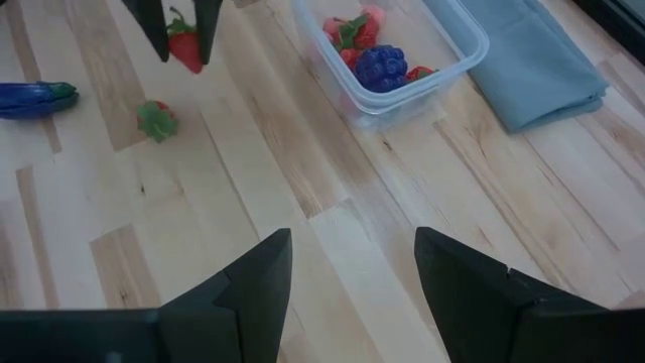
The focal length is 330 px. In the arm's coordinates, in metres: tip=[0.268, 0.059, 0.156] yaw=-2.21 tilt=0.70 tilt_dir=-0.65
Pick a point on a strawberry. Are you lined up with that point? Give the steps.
Strawberry: pixel (182, 33)
Where the gripper would land if lowered vertically: (335, 276)
Error right in the image: about -0.133 m
Error up in the image: about 0.197 m
Image right, in the arm's axes = (cos(yaw), sin(yaw)) = (cos(-2.21), sin(-2.21)) = (-0.597, -0.803)
Image up, in the arm's axes = (-sin(yaw), cos(yaw)) = (0.803, -0.597)
Move = error right * image right + error up * image up = -0.133 * (-0.597, -0.803) + 0.197 * (0.803, -0.597) = (0.238, -0.011) m
Goal = tip + move = (0.268, 0.059) + (0.238, -0.011) = (0.506, 0.048) m
Distance to move = sqrt(0.238^2 + (-0.011)^2) = 0.238 m
Lined up (within 0.02 m)? 0.238 >= 0.02, so no
